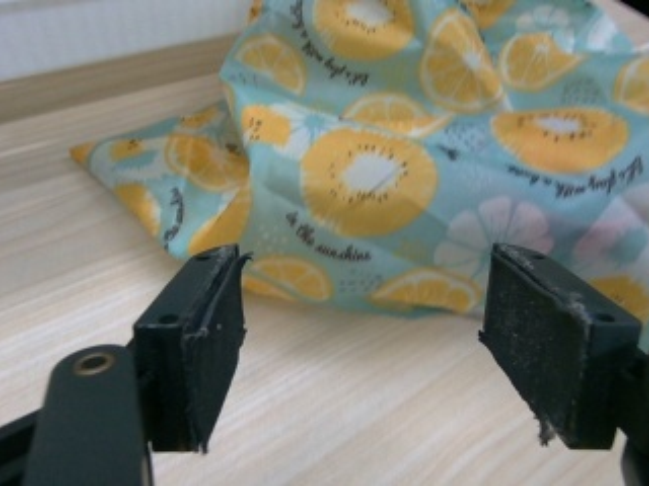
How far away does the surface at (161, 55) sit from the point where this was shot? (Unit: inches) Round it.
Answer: 9 inches
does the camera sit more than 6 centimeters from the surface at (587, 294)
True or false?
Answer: True
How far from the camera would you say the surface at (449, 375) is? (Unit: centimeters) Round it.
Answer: 19 centimeters
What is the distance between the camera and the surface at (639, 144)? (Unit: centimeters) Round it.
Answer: 17 centimeters
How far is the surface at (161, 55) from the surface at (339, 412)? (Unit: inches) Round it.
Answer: 8 inches
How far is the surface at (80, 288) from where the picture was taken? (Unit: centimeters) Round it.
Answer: 19 centimeters
